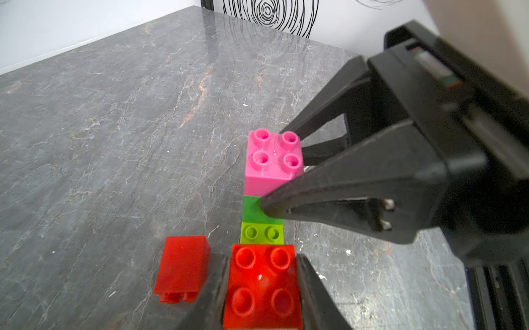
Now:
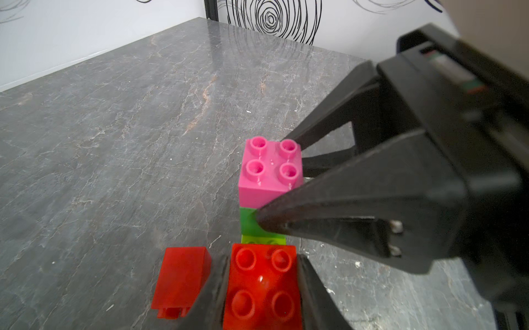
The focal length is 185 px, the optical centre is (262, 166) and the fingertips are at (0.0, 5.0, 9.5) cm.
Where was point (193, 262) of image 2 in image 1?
[192, 250]
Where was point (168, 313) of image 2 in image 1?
[170, 297]
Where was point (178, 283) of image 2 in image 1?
[178, 270]
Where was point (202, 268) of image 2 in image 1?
[201, 256]
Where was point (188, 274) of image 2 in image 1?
[188, 262]
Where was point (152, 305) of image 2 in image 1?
[154, 291]
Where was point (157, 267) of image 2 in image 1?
[157, 255]
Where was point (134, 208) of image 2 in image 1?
[132, 200]
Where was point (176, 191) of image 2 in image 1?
[174, 183]
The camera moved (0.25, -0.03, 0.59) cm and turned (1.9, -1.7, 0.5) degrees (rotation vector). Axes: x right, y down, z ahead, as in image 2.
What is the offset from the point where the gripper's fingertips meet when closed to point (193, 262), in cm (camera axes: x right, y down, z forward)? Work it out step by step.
In image 1: (192, 250)
Lens distortion: small
Corrected for the turn = (192, 250) rotated by (-1.9, 1.7, -0.5) degrees = (198, 257)
Shift in x = 198 - 193 = 5 px, too small to triangulate
Estimated depth: about 14.5 cm
Right of the camera: about -5.5 cm
Down from the camera: about 7.0 cm
From the fingertips = (right, down, depth) - fingertips = (-5.5, 7.0, 14.5) - (0.0, 5.0, 9.5) = (-5.5, 2.0, 5.0) cm
Between the fingers? no
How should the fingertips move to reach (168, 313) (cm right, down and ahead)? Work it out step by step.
In image 1: (170, 297)
Lens distortion: small
Corrected for the turn = (170, 297) rotated by (-1.9, 1.7, -0.5) degrees = (176, 305)
Shift in x = 176 - 168 = 8 px, too small to triangulate
Estimated depth: about 13.2 cm
Right of the camera: about -6.8 cm
Down from the camera: about 9.9 cm
From the fingertips = (right, down, depth) - fingertips = (-6.8, 9.9, 13.2) - (0.0, 5.0, 9.5) = (-6.8, 4.9, 3.7) cm
Between the fingers? no
